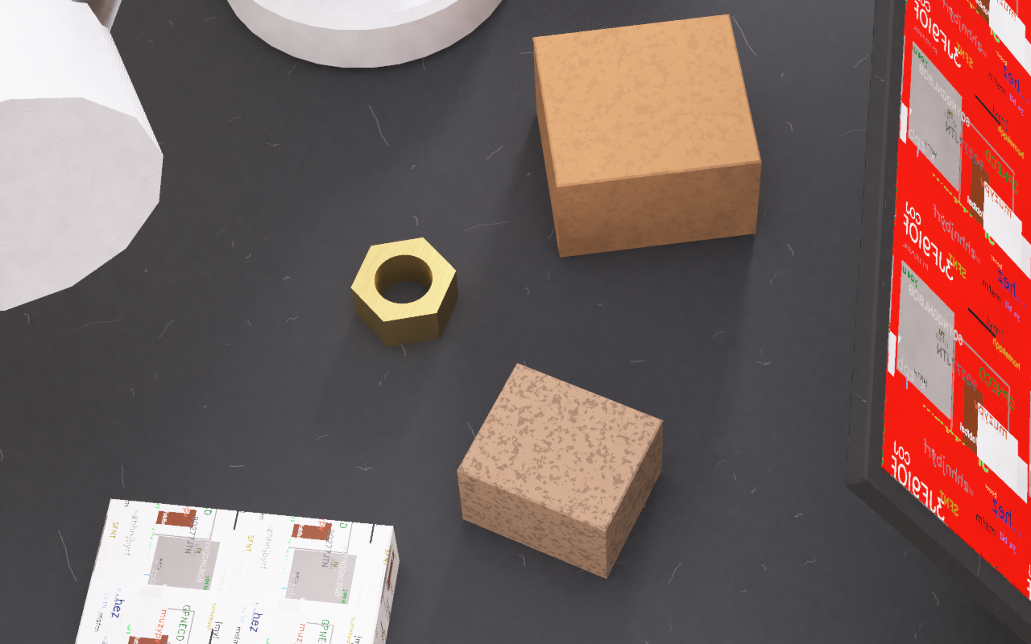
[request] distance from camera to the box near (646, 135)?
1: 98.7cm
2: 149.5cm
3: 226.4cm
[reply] 1
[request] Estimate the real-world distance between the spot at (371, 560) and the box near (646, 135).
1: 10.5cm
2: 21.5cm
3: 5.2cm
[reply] 2
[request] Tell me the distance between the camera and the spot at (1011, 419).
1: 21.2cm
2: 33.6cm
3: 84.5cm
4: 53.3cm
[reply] 3
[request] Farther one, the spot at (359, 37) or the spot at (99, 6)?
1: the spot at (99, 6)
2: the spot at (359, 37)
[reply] 2
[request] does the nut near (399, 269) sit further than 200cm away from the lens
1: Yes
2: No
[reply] 2
